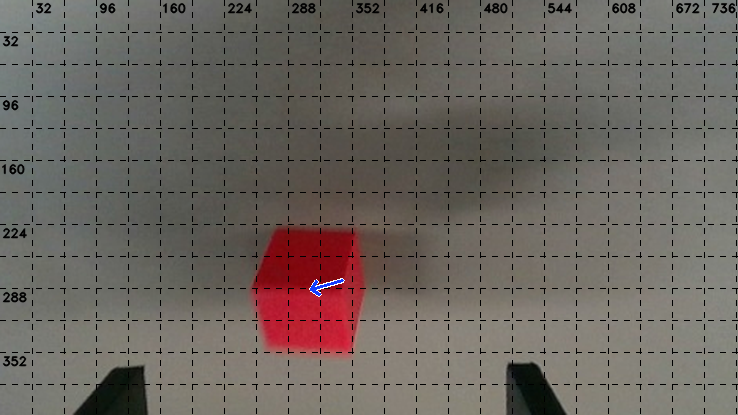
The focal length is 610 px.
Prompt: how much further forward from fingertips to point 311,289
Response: About 6.6 centimeters along the axis.

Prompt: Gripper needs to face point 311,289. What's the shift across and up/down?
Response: Correction is 1.0 centimeters to the left and 0.1 centimeters up.

